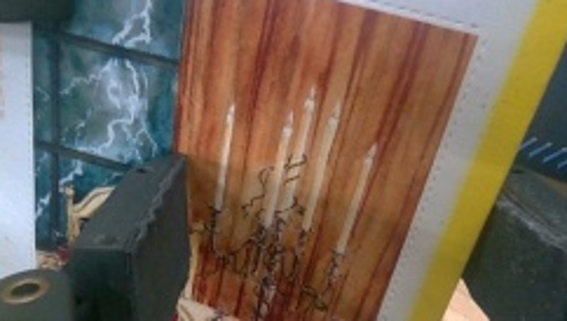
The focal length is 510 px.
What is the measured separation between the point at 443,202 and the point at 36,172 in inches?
3.59

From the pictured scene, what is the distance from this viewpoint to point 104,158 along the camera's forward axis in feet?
0.353

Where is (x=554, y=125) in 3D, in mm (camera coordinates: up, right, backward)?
(15, 112, -211)

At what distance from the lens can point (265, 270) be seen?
0.106 metres

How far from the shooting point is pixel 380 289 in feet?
0.293

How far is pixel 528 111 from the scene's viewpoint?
7.3 cm

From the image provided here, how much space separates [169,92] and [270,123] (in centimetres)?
2.3

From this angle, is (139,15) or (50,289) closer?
(50,289)

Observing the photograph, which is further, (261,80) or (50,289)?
(261,80)

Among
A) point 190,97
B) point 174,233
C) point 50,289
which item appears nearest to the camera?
point 50,289

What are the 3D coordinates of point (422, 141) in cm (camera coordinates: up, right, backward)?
(0.3, 2.1, -7.8)

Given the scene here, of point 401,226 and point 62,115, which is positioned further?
point 62,115

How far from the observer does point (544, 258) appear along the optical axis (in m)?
0.071

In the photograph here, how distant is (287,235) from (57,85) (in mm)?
60

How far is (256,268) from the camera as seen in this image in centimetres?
10.6

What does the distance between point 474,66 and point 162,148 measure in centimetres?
5.5

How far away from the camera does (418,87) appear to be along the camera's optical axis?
7.6 centimetres

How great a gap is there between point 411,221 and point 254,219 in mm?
30

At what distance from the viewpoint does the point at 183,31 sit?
9.9 cm

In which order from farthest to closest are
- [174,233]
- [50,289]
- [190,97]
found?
[190,97] → [174,233] → [50,289]

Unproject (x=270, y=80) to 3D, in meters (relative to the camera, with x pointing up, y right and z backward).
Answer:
(0.014, -0.002, -0.090)

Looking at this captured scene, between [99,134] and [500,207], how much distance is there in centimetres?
8.0

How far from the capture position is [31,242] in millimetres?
116
